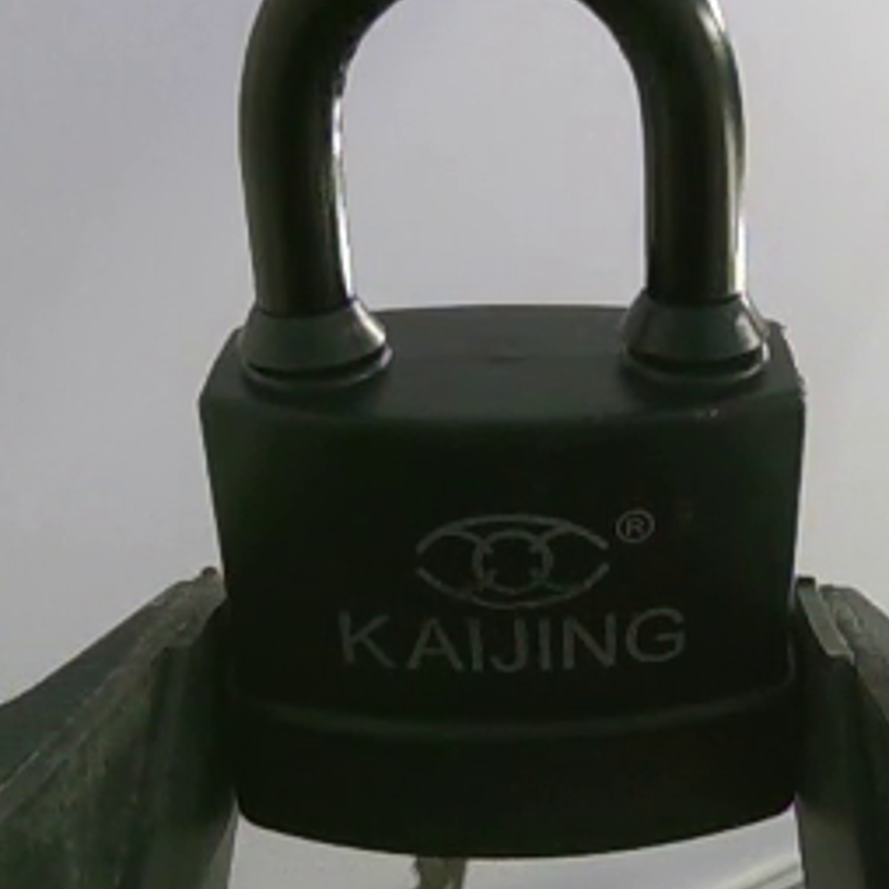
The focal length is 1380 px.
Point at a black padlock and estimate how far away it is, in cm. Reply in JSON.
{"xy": [512, 519], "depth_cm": 11.7}
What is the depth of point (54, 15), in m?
0.61
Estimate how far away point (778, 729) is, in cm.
13.1
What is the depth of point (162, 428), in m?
0.68
